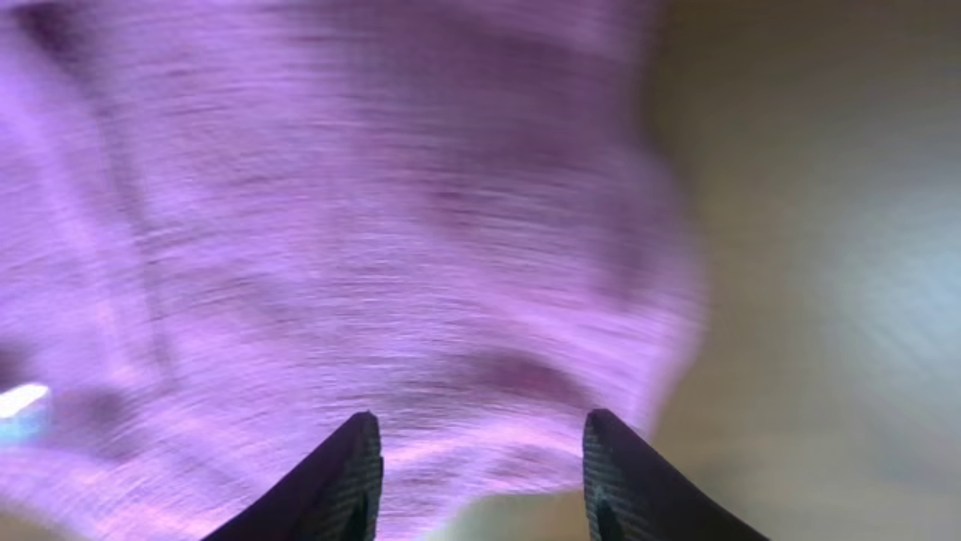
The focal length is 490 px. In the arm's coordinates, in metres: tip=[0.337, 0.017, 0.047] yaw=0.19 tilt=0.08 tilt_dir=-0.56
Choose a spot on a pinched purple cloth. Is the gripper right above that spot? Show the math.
Pinched purple cloth: at (341, 223)
Where the gripper would land: (465, 292)
Error right in the picture: about -0.034 m
Error up in the picture: about 0.024 m
Picture right, in the arm's axes = (cos(yaw), sin(yaw)) = (cos(0.19), sin(0.19)) = (0.982, 0.189)
Picture up, in the arm's axes = (-sin(yaw), cos(yaw)) = (-0.189, 0.982)
Move = error right * picture right + error up * picture up = -0.034 * (0.982, 0.189) + 0.024 * (-0.189, 0.982) = (-0.038, 0.017) m
Target = tip + move = (0.337, 0.017) + (-0.038, 0.017) = (0.299, 0.034) m
Distance to move = sqrt((-0.038)^2 + 0.017^2) = 0.042 m
Lined up (within 0.02 m)? 0.042 >= 0.02, so no
